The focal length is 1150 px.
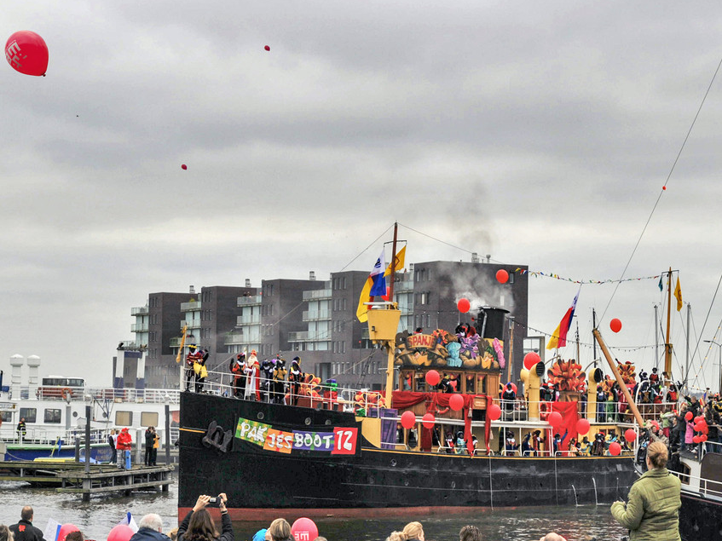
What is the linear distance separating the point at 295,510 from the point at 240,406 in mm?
3211

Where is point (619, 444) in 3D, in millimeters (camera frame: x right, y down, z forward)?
(8346, 5628, 37688)

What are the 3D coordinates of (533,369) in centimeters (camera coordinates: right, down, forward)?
(539, 310, 3639)

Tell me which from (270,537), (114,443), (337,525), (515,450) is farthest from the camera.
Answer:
(114,443)

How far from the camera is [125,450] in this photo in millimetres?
46219

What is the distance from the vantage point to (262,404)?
102ft

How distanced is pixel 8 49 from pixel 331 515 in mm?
20220

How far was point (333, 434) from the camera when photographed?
105ft

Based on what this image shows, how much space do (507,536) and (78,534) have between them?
845 inches

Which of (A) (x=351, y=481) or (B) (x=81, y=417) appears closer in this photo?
(A) (x=351, y=481)

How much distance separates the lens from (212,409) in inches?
1211

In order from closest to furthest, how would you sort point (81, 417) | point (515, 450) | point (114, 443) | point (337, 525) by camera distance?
point (337, 525) → point (515, 450) → point (114, 443) → point (81, 417)

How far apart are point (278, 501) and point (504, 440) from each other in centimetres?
854

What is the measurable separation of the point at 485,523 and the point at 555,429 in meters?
6.03

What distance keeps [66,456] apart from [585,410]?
2176 centimetres

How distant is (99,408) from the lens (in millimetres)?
60927

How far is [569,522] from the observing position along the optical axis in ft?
108

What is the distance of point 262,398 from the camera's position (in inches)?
1272

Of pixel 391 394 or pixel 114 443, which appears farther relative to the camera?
pixel 114 443

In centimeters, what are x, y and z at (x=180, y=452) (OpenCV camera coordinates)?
(-481, 486, 3058)

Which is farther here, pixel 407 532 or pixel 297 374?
pixel 297 374

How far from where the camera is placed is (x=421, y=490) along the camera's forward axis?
33.3m

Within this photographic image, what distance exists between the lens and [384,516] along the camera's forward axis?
32212 mm
